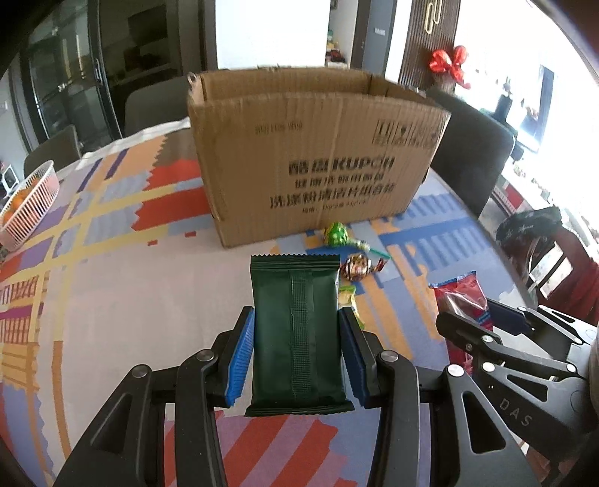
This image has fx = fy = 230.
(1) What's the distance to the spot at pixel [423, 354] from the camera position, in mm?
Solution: 173 mm
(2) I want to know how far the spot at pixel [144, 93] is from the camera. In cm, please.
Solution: 45.4 cm
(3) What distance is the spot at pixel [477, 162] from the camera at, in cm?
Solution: 48.1 cm
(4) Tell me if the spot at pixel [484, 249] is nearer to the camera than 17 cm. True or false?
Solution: False
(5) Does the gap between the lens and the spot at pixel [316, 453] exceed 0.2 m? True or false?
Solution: False
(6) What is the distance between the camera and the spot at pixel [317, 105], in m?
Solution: 0.131 m
